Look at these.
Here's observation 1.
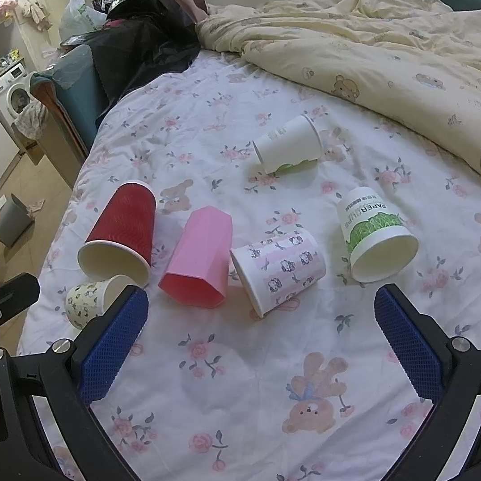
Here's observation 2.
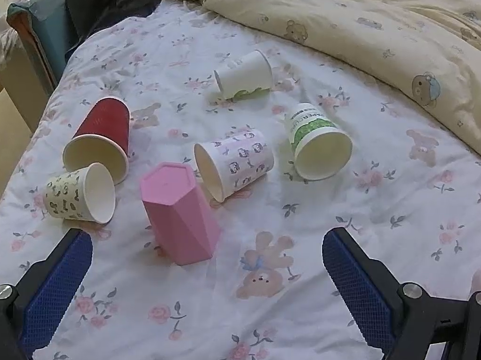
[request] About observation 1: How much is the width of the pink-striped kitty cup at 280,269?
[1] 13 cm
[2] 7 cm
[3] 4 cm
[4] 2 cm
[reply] 2
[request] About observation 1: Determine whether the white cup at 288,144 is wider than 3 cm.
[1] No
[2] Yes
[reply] 2
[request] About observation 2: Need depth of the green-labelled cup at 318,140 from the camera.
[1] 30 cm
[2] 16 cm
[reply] 1
